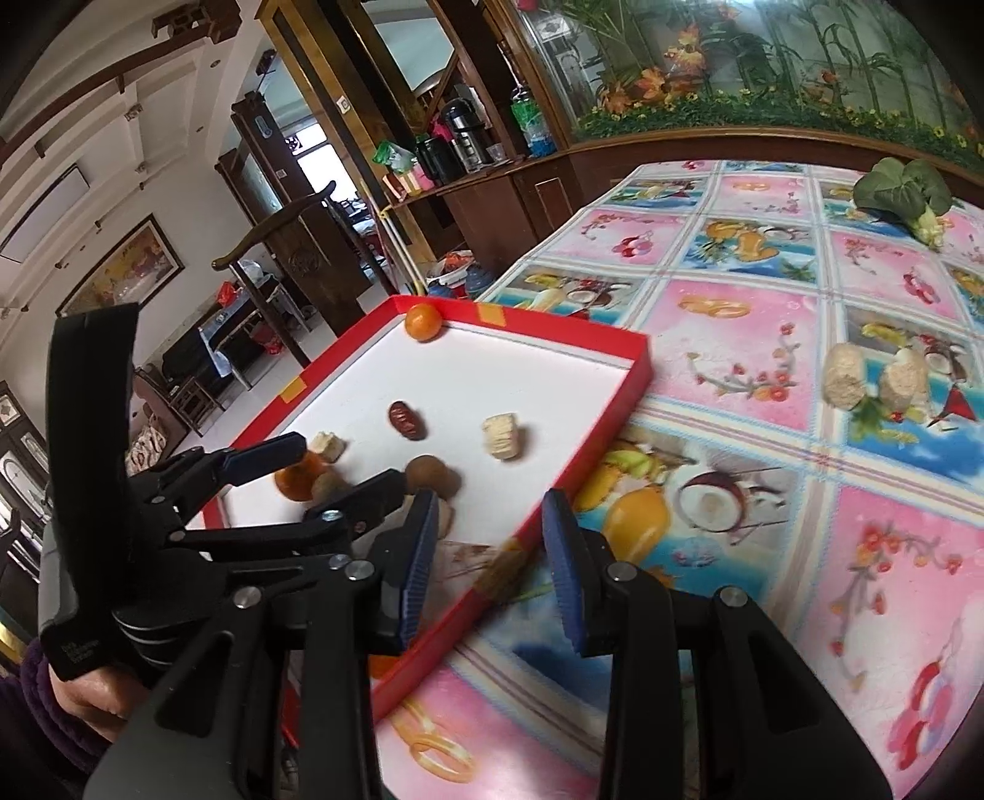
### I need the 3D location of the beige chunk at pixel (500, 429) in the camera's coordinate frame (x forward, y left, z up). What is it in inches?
(7.2, -0.2, -0.4)

